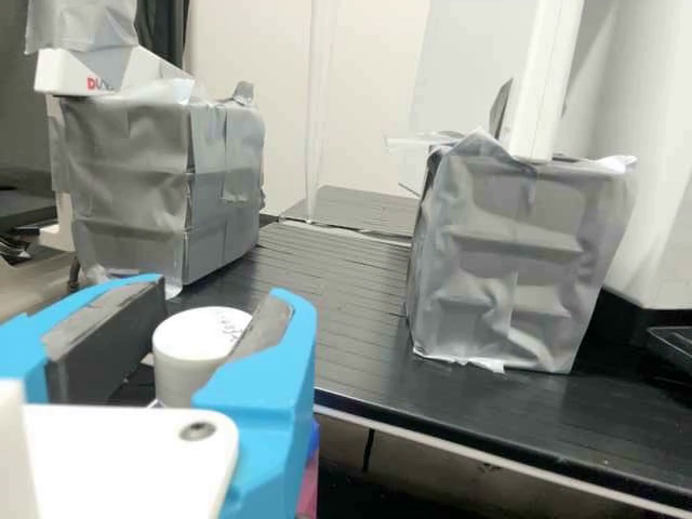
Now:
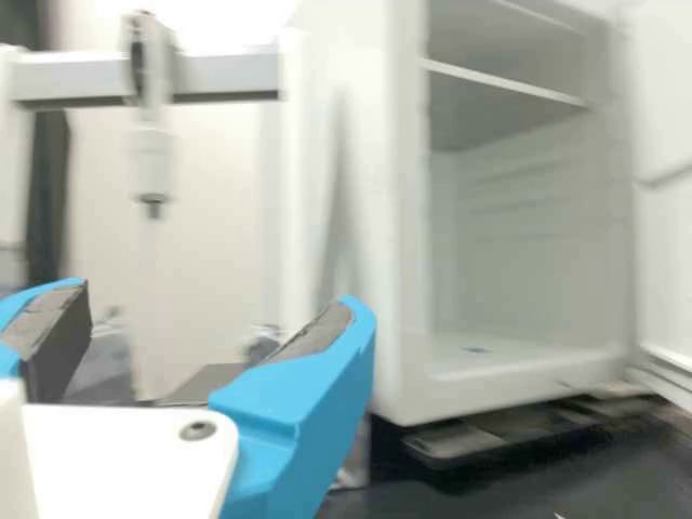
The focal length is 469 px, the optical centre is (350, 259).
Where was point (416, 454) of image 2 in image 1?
[669, 353]
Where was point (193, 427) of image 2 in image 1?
on the gripper
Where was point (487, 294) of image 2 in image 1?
out of view
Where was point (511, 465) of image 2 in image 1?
out of view
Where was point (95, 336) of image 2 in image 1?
[226, 107]
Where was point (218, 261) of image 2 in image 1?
[344, 73]
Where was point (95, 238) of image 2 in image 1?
[214, 27]
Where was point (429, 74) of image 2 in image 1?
out of view
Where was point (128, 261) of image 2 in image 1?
[246, 59]
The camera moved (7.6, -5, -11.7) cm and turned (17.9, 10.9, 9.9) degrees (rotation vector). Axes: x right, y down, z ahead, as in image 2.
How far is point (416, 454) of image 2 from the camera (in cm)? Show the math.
Same point in image 1: (669, 353)
Lens distortion: small
With the camera's turn undone = (669, 353) rotated by (-17.9, -10.9, -9.9) degrees = (598, 449)
Parallax in x = 598 - 416 = 182 px
Pixels from centre = 598 - 350 = 248 px
Depth = (focal length * move right - pixels from centre * move ahead) / parallax = (469 * 7.6 - 248 * (-11.7)) / 182 = (3564.4 - (-2901.6)) / 182 = 6466 / 182 = 35.5 cm
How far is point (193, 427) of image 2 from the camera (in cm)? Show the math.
Same point in image 1: it moves with the camera, so can't triangulate
Depth by eye ~ 6.9 cm
